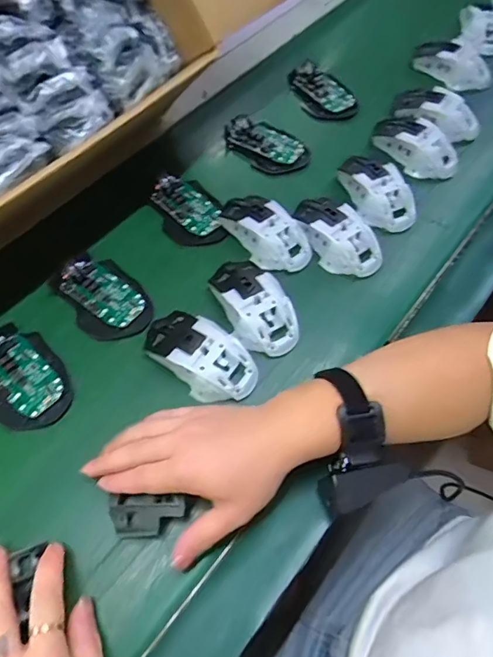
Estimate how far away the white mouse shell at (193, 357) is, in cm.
44.3
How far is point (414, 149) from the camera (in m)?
0.561
